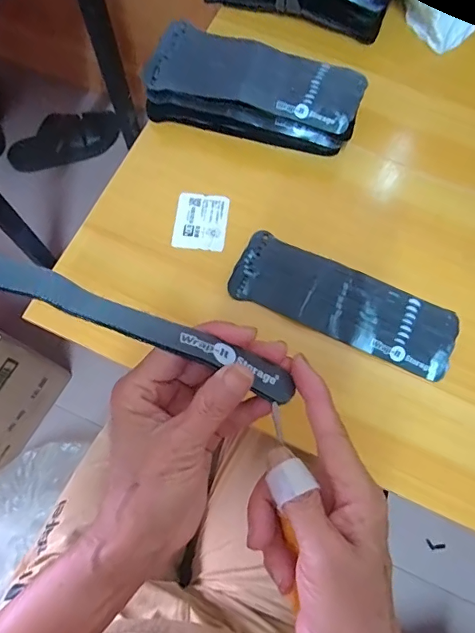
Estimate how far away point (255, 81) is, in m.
0.429
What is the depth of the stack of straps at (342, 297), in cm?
40.5
